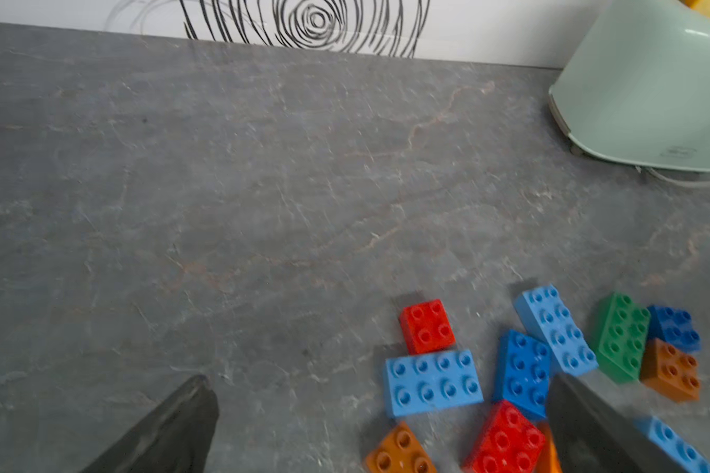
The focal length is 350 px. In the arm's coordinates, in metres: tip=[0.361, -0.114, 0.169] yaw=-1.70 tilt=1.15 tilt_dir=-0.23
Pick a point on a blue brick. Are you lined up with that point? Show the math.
Blue brick: at (432, 382)
Where the gripper would land if lowered straight down: (323, 442)
Gap right in the image ≈ 0.068 m
Gap up in the image ≈ 0.031 m
Image right, in the arm's axes = (cos(yaw), sin(yaw)) = (cos(-1.70), sin(-1.70)) = (-0.129, -0.992)
Image up, in the arm's axes = (-sin(yaw), cos(yaw)) = (0.992, -0.129)
Move = gap right × image right + gap up × image up = 0.068 × (-0.129, -0.992) + 0.031 × (0.992, -0.129) = (0.022, -0.071) m
Target = tip + move = (0.361, -0.114) + (0.022, -0.071) = (0.383, -0.185) m
Distance to move = √(0.022² + (-0.071)²) = 0.074 m
Lined up (within 0.02 m)? 0.074 ≥ 0.02, so no
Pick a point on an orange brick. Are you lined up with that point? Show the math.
Orange brick: at (669, 374)
Where the gripper would land if lowered straight down: (323, 442)
Gap right in the image ≈ 0.258 m
Gap up in the image ≈ 0.042 m
Image right, in the arm's axes = (cos(yaw), sin(yaw)) = (cos(-1.70), sin(-1.70)) = (-0.129, -0.992)
Image up, in the arm's axes = (-sin(yaw), cos(yaw)) = (0.992, -0.129)
Move = gap right × image right + gap up × image up = 0.258 × (-0.129, -0.992) + 0.042 × (0.992, -0.129) = (0.008, -0.261) m
Target = tip + move = (0.361, -0.114) + (0.008, -0.261) = (0.369, -0.375) m
Distance to move = √(0.008² + (-0.261)²) = 0.261 m
Lined up (within 0.02 m)? 0.261 ≥ 0.02, so no
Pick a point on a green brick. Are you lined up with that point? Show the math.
Green brick: at (624, 319)
Where the gripper would land if lowered straight down: (323, 442)
Gap right in the image ≈ 0.238 m
Gap up in the image ≈ 0.079 m
Image right, in the arm's axes = (cos(yaw), sin(yaw)) = (cos(-1.70), sin(-1.70)) = (-0.129, -0.992)
Image up, in the arm's axes = (-sin(yaw), cos(yaw)) = (0.992, -0.129)
Move = gap right × image right + gap up × image up = 0.238 × (-0.129, -0.992) + 0.079 × (0.992, -0.129) = (0.048, -0.246) m
Target = tip + move = (0.361, -0.114) + (0.048, -0.246) = (0.409, -0.360) m
Distance to move = √(0.048² + (-0.246)²) = 0.251 m
Lined up (within 0.02 m)? 0.251 ≥ 0.02, so no
